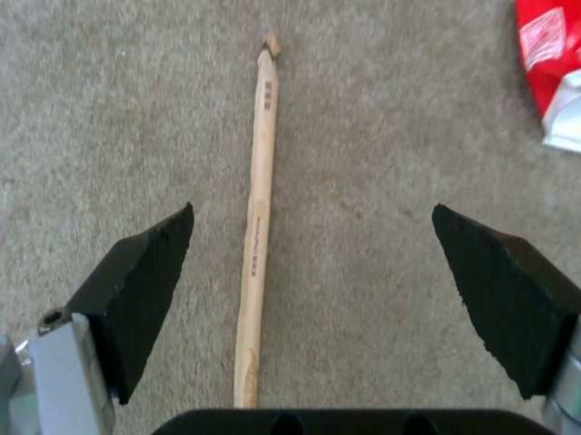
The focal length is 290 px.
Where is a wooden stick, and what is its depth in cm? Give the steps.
Pixel: (259, 241)
Edge pixels: (246, 220), (269, 221)
Apparent span = √((269 − 246)² + (221 − 220)²) = 23 px
Actual span ≈ 1.9 cm
Distance from the camera = focal length × actual span ÷ apparent span = 290 × 1.9 ÷ 23 = 24.0 cm
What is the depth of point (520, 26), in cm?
25.4
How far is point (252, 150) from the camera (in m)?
0.25
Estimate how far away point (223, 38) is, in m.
0.27
